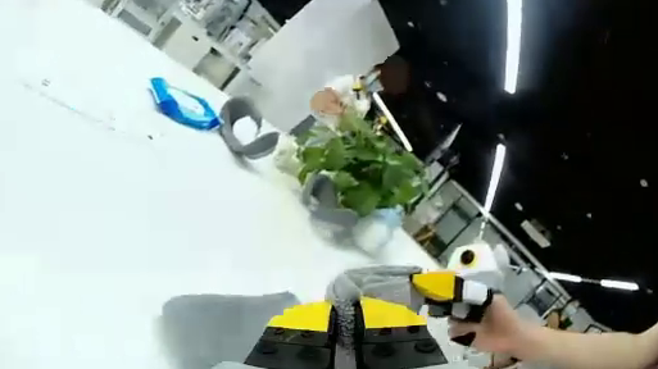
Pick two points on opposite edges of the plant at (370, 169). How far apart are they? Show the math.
Physical size ≈ 37.0 cm
Edge pixels: (307, 134), (417, 196)
Size in pixels = √((417 - 307)² + (196 - 134)²) = 126 px
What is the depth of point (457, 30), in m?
2.655
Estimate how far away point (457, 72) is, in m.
3.346
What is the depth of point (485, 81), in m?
3.033
